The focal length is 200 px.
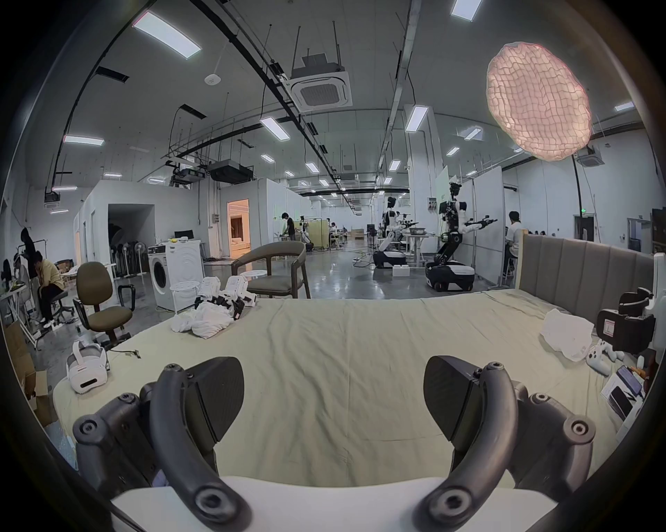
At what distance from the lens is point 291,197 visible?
24.991 feet

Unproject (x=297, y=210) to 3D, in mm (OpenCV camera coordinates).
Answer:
(-1462, -2262, 7691)

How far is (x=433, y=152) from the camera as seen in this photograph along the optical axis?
503.3 centimetres

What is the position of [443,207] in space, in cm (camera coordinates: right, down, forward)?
(158.5, -85.4, 247.1)

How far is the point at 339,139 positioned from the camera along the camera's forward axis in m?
6.46

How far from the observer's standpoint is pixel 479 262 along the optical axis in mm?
2816

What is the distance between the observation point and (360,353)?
0.55 m

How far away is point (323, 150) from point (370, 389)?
8.29 m

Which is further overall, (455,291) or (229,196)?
(229,196)

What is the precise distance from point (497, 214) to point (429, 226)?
11.051ft

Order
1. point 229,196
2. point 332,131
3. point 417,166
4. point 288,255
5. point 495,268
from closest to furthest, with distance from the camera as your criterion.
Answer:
1. point 288,255
2. point 495,268
3. point 417,166
4. point 332,131
5. point 229,196

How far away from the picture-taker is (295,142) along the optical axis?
6.12 metres

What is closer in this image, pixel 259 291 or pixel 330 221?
pixel 259 291

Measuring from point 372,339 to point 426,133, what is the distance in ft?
22.60

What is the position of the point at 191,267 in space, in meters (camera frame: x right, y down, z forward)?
(-1.840, 0.020, 2.118)

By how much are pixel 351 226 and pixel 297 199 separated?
8.137ft

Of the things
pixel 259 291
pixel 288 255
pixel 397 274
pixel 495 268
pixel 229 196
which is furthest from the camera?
pixel 229 196

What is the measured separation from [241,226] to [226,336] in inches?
289.93

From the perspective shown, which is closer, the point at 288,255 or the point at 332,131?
the point at 288,255

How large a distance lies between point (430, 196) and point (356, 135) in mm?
3535

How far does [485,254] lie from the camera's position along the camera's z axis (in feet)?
8.59

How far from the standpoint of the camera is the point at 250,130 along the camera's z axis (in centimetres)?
396.2

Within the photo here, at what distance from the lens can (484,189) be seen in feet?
7.91
